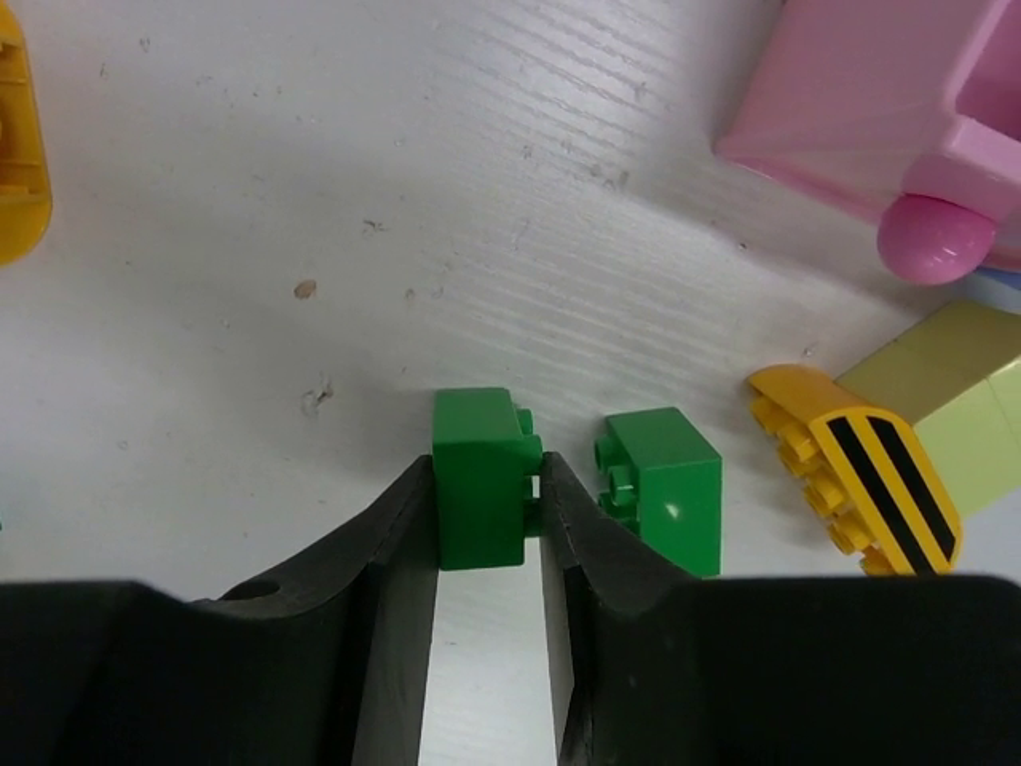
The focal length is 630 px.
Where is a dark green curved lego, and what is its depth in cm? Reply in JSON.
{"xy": [661, 466], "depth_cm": 13.9}
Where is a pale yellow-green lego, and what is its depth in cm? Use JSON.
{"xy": [948, 375], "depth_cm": 14.5}
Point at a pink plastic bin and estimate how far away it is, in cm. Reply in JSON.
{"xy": [884, 102], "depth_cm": 9.0}
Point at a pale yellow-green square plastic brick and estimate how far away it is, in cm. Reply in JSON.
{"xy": [969, 442], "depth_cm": 14.3}
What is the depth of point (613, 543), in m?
0.09
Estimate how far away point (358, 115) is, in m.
0.14
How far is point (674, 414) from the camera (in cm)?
16.4
